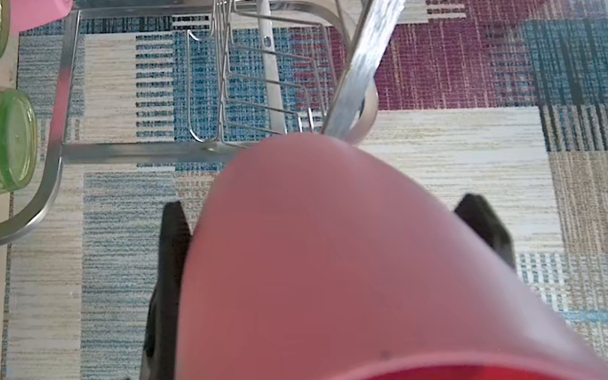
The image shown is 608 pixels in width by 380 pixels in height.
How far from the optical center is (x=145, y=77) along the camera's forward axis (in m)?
0.760

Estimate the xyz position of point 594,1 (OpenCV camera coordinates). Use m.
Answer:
(0.435, -0.284, 0.922)

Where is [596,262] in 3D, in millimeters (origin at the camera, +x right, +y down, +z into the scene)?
(388, 85, 875)

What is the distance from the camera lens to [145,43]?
0.765 metres

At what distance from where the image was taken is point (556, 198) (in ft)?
2.865

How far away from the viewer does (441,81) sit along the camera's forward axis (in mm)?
857

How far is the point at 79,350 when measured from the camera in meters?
0.710

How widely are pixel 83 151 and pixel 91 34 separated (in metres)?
0.441

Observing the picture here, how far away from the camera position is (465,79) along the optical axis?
2.835 feet

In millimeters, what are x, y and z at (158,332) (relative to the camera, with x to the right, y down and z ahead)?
(-32, 28, 108)

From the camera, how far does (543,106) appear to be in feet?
2.901

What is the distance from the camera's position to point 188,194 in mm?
761

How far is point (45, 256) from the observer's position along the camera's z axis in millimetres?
707
